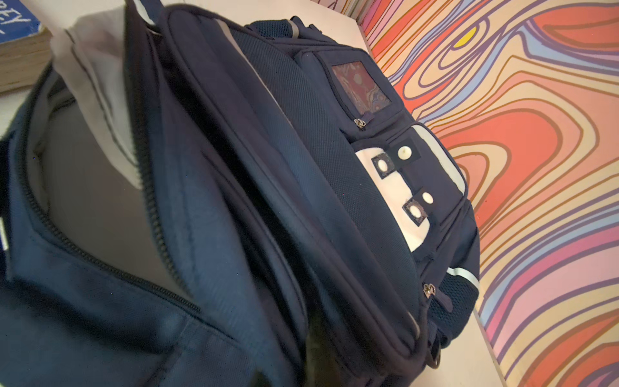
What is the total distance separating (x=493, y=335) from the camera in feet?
1.02

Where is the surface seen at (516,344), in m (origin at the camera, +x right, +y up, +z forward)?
(0.292, -0.190, 0.292)

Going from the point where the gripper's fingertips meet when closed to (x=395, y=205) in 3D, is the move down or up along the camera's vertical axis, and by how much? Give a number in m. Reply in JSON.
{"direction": "up", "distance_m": 0.037}

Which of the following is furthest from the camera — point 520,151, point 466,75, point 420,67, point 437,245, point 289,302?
point 420,67

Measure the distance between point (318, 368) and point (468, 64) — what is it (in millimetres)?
460

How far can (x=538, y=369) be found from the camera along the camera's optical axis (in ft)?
0.90

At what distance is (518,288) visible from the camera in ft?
0.96

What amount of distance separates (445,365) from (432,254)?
0.13 m

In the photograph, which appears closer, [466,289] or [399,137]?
[466,289]

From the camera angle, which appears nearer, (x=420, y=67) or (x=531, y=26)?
(x=531, y=26)

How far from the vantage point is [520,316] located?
11.43 inches

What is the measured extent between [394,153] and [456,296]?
0.574 feet

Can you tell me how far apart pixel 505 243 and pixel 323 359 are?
0.37 m

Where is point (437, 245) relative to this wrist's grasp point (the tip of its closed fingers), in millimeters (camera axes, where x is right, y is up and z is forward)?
(155, -5, 152)

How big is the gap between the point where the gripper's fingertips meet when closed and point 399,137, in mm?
283

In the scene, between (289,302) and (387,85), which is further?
(387,85)

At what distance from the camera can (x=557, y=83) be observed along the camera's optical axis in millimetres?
267

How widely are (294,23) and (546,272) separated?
0.46 metres

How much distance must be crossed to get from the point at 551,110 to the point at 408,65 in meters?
0.24

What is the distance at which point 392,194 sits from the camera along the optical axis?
9.94 inches

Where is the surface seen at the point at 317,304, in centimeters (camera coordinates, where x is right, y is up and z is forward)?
(0.7, -4.4, 9.2)

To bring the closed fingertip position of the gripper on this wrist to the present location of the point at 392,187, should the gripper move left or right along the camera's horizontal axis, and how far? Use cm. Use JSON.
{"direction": "right", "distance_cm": 10.8}

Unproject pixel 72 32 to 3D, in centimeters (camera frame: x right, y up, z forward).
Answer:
(-11.2, 7.4, 10.6)

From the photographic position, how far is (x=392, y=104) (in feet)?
1.09

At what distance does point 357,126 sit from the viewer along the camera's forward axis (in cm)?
28.2

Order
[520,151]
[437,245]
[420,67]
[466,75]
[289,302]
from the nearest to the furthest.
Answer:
[289,302] < [437,245] < [520,151] < [466,75] < [420,67]

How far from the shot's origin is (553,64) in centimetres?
26.9
